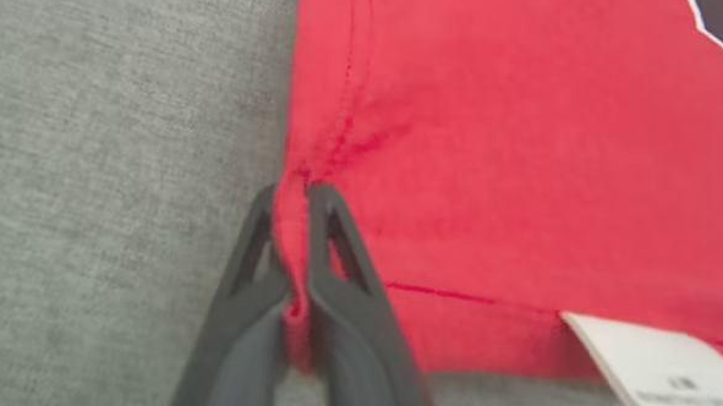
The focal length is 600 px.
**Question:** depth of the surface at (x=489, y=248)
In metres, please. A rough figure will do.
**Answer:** 0.15m.

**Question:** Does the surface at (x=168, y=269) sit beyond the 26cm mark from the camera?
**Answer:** No.

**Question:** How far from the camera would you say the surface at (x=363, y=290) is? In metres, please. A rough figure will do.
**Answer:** 0.08m.

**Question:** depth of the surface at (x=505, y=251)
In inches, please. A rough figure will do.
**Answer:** 6in.

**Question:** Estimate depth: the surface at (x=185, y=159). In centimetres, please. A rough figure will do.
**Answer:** 13cm.

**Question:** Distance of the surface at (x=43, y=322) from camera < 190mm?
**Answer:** Yes.

